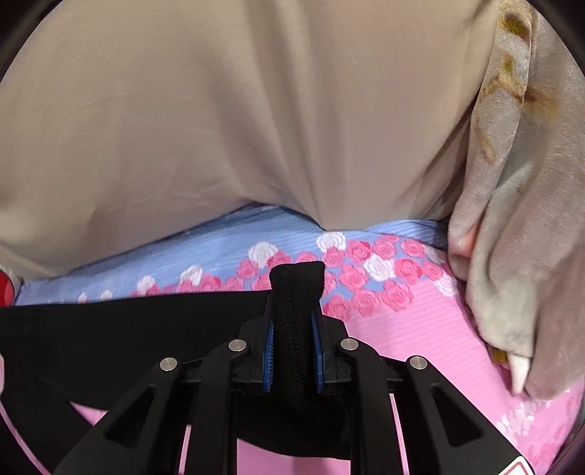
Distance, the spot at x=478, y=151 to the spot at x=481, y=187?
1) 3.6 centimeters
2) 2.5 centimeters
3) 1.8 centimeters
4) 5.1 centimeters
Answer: 1) 3.6 centimeters
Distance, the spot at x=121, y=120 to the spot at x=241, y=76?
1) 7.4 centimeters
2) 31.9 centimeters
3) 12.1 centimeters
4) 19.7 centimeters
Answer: 3) 12.1 centimeters
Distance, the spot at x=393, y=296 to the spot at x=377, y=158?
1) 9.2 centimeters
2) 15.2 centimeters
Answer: 2) 15.2 centimeters
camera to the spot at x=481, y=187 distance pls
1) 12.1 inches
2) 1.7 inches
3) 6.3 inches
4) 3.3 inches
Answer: 3) 6.3 inches
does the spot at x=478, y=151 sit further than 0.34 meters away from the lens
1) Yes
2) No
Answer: 2) No
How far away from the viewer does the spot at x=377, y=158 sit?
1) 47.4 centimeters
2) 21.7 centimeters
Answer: 2) 21.7 centimeters
